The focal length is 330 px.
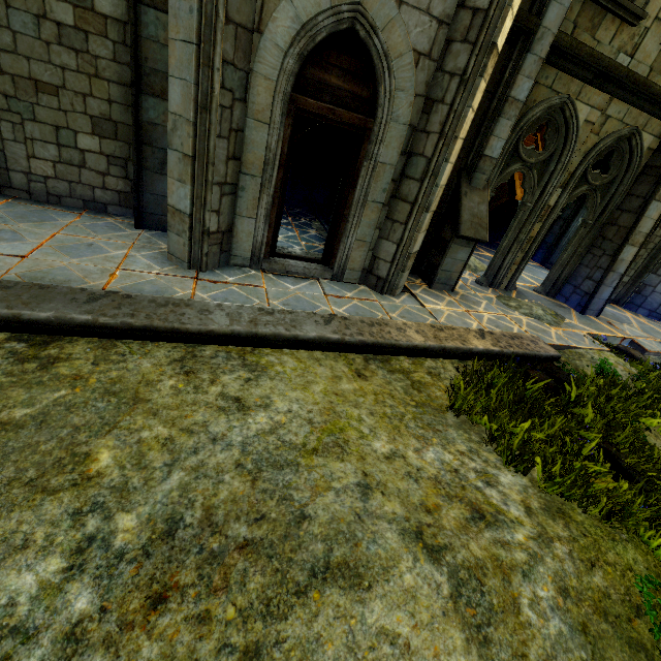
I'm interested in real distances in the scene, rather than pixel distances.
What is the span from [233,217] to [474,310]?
17.3 feet

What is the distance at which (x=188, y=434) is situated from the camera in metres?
2.94

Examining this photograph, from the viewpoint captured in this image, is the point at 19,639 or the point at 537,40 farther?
the point at 537,40

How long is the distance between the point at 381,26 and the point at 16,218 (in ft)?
21.2

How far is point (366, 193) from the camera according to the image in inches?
230

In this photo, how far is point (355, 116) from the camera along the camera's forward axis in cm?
523

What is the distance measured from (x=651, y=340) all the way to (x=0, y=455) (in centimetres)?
1282

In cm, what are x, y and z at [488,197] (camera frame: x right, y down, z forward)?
(341, -287, 716)

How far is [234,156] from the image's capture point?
5.04 m

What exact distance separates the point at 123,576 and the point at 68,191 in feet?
23.2

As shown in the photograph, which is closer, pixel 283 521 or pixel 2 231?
pixel 283 521

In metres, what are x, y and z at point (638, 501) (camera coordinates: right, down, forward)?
(2.71, 1.50, 2.90)

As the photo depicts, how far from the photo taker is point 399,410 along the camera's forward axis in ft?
12.6

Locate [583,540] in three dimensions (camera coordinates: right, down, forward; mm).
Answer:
(2019, 1681, 2643)

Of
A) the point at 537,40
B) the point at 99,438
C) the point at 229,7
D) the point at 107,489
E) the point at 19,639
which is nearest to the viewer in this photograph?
the point at 19,639

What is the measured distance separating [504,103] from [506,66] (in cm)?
61

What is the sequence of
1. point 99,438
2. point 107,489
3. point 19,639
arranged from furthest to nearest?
1. point 99,438
2. point 107,489
3. point 19,639

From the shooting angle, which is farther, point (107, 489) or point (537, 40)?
point (537, 40)

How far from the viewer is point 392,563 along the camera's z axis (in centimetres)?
215

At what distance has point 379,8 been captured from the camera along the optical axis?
452 cm

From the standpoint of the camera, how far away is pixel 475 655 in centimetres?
192

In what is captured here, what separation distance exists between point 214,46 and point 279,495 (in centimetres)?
506

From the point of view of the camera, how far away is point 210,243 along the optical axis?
17.8ft
